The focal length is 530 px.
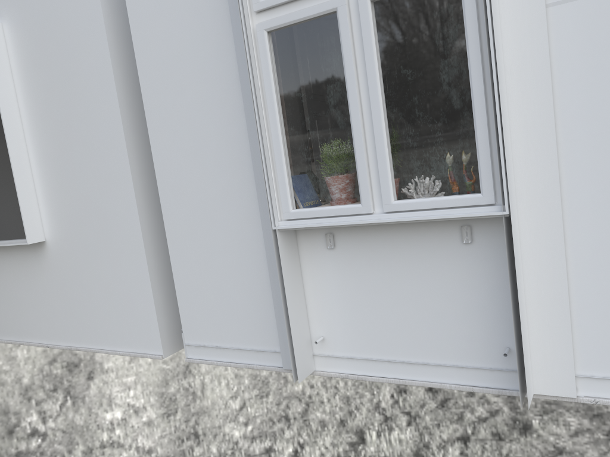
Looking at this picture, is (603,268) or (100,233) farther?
(100,233)

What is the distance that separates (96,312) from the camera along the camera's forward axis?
3.64 m

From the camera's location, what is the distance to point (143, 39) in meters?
2.99

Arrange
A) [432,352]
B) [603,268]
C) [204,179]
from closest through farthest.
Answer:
[603,268], [432,352], [204,179]

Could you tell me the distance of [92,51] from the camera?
322 centimetres

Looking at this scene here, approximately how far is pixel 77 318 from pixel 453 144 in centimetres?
293

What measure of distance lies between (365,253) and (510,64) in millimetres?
1029

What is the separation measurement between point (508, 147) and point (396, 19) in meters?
0.68

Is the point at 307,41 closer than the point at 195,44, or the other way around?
the point at 307,41

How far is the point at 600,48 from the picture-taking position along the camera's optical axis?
6.26 feet

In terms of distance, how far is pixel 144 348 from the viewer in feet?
11.3

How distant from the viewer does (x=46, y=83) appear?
137 inches

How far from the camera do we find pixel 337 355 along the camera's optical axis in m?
2.71

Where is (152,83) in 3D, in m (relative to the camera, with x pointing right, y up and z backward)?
(-0.87, 0.82, -3.02)

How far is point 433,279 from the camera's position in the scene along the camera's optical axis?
2.38 meters

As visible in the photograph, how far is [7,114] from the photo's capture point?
11.8 feet

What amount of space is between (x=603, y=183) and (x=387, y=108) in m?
0.88

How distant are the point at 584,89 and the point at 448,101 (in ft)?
1.59

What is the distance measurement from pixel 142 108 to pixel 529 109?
2.32 metres

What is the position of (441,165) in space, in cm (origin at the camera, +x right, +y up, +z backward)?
(56, 25, -216)

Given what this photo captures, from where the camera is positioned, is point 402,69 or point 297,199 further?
point 297,199

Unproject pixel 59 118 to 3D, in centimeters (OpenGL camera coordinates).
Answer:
(-161, 71, -348)

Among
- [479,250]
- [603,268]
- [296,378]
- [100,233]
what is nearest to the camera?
[603,268]
